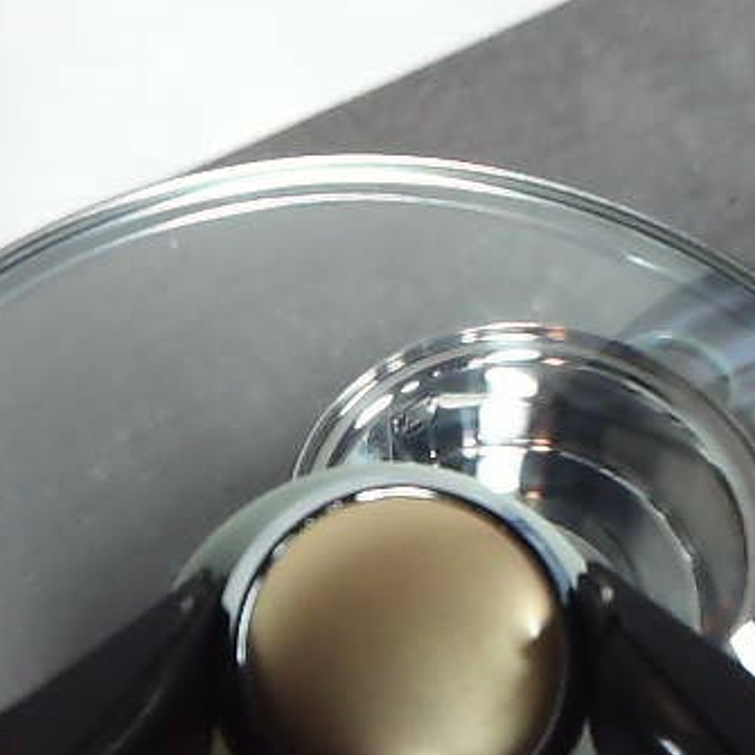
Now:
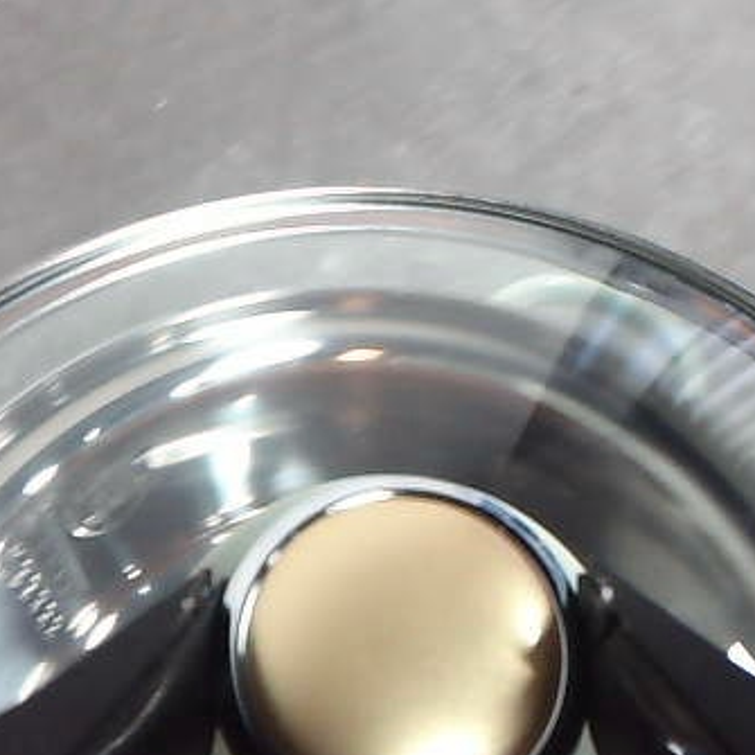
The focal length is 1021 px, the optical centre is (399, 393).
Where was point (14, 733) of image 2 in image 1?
on the gripper
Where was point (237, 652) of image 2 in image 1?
moved
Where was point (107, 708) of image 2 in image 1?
on the gripper
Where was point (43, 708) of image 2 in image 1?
on the gripper
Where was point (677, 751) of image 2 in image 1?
on the gripper
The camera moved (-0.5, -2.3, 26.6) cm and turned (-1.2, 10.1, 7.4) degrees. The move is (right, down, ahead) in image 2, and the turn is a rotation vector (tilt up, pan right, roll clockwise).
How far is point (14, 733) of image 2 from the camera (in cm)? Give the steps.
Match in image 1: it moves with the camera, so can't triangulate
Depth ≈ 8.9 cm
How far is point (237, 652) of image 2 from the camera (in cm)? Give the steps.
Match in image 1: it moved, so can't triangulate
Depth ≈ 11.5 cm
